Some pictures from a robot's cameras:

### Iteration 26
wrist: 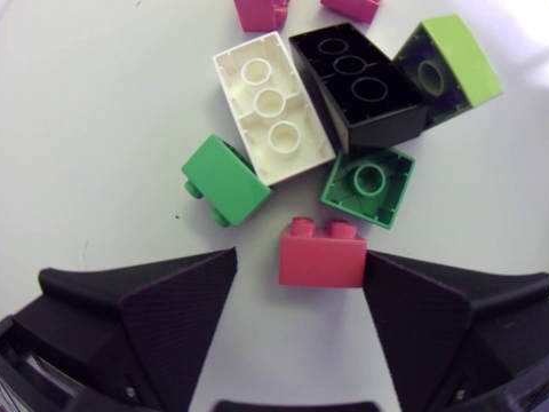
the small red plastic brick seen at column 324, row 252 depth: 9.2 centimetres.

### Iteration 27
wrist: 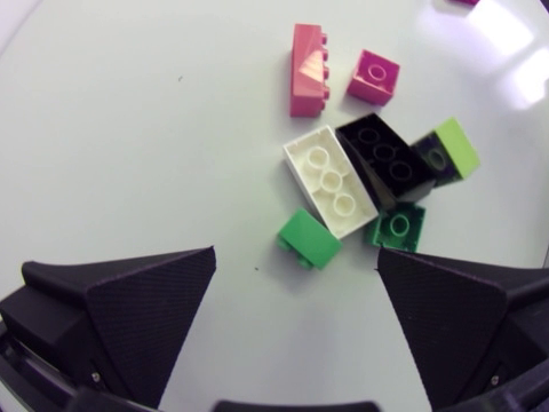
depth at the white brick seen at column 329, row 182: 15.0 centimetres.
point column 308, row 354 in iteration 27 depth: 16.0 centimetres.
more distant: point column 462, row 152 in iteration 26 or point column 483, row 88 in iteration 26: Point column 462, row 152 in iteration 26.
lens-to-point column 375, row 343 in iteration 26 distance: 12.3 centimetres.
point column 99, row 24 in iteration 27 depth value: 18.9 centimetres.
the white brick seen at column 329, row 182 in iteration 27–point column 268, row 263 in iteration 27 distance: 6.5 centimetres.
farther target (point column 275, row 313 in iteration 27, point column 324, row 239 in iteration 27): Point column 275, row 313 in iteration 27.
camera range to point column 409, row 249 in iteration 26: 11.9 centimetres.
